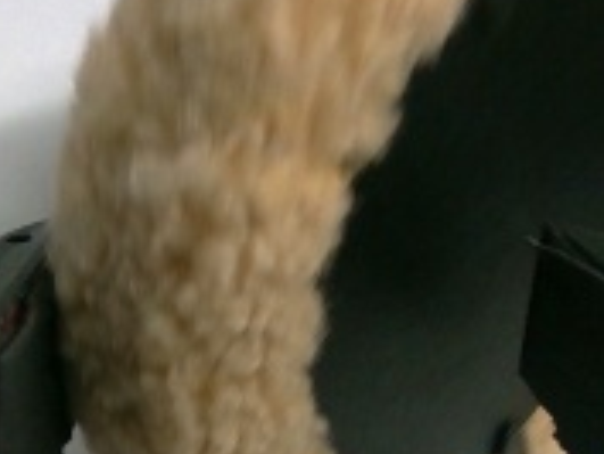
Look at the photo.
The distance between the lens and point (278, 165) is 0.072 m.
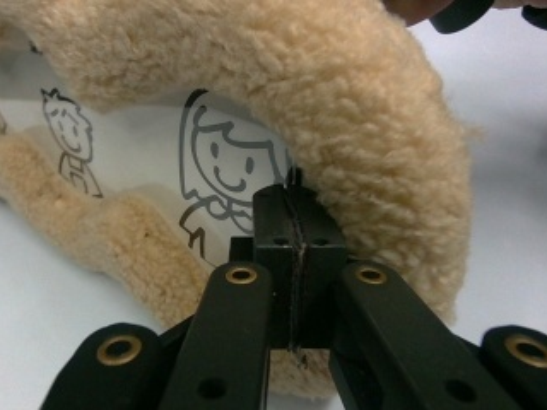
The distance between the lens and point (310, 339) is 0.086 m.
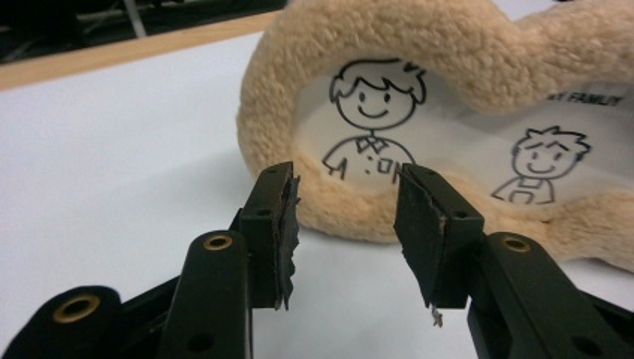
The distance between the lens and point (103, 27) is 1.454 m.
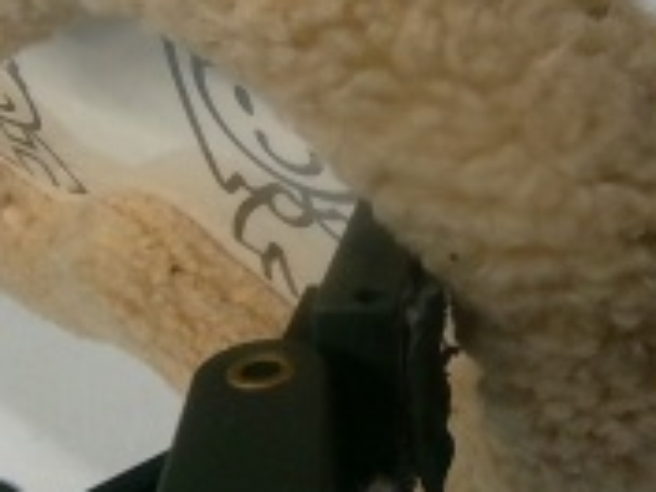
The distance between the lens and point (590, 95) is 0.072 m.
